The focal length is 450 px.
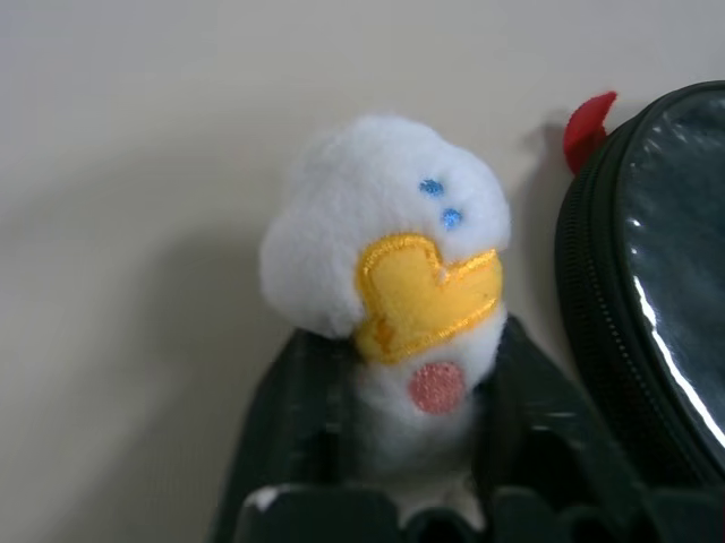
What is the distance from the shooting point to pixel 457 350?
2.66 inches

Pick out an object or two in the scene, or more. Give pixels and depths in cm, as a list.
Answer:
- small white plush duck charm (391, 273): 6.7 cm

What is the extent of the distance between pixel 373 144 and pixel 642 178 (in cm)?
10.0

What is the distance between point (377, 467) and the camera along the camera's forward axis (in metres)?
0.072

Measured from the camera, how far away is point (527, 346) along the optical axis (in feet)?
0.244

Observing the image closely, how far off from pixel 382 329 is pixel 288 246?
21 millimetres

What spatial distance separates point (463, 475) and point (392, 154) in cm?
5.6

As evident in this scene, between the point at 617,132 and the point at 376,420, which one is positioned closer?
the point at 376,420

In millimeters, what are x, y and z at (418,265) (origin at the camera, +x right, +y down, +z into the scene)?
(9, -2, 67)

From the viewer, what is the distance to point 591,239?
0.409 feet

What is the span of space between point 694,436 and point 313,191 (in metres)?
0.100

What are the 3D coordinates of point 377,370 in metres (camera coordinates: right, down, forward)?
(0.002, 0.015, 0.069)

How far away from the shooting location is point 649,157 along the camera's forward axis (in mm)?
135

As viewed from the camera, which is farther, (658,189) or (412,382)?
(658,189)

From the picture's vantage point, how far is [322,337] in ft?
0.246

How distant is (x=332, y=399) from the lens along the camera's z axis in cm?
6.3

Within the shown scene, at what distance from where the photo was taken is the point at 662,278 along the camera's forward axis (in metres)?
0.119

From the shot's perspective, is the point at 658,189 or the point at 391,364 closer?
the point at 391,364
